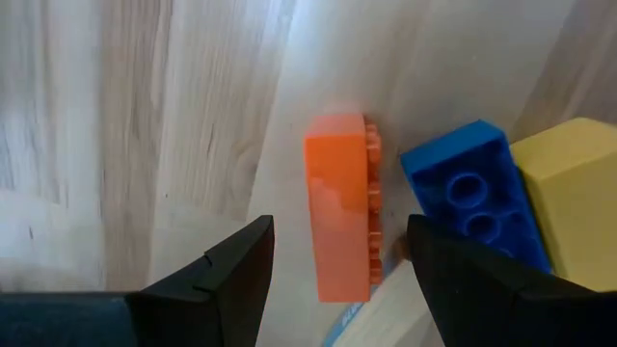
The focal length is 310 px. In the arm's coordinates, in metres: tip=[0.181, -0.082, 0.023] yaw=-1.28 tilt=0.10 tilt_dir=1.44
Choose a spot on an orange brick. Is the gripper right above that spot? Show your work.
Orange brick: at (339, 206)
Spot straight below the gripper: (340, 230)
Gap right in the picture ~ -0.001 m
Gap up in the picture ~ 0.012 m
Picture right, in the arm's axes = (cos(yaw), sin(yaw)) = (cos(-1.28), sin(-1.28)) = (0.287, -0.958)
Picture up, in the arm's axes = (-sin(yaw), cos(yaw)) = (0.958, 0.287)
Move = gap right * picture right + gap up * picture up = -0.001 * (0.287, -0.958) + 0.012 * (0.958, 0.287) = (0.011, 0.004) m
Goal = tip + move = (0.181, -0.082) + (0.011, 0.004) = (0.192, -0.078) m
Distance to move = sqrt(0.011**2 + 0.004**2) = 0.012 m
Lined up (within 0.02 m)? 0.012 < 0.02, so yes
